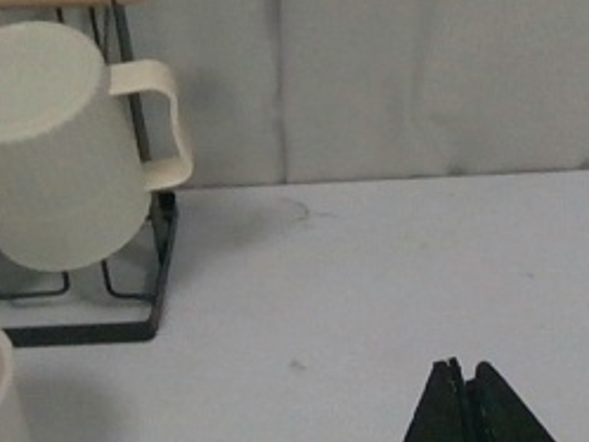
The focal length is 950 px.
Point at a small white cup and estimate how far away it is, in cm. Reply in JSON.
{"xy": [29, 112], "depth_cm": 39.6}
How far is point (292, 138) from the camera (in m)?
0.60
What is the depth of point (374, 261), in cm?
55.0
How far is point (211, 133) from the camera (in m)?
0.59
